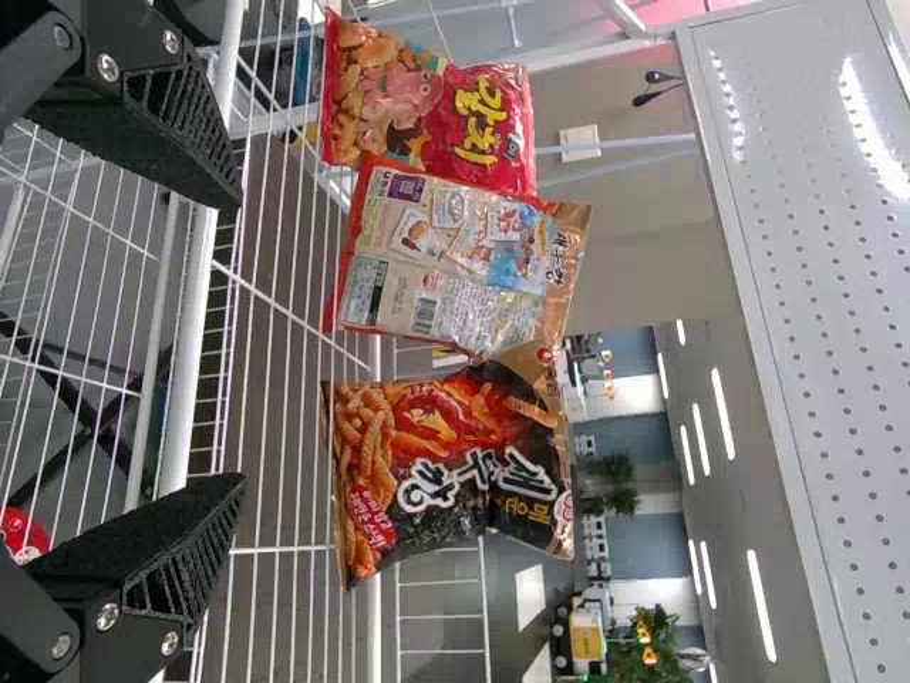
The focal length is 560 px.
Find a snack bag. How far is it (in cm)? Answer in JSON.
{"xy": [395, 100], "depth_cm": 51.7}
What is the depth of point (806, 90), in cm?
52.9
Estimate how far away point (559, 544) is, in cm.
39.9
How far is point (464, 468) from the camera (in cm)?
41.4
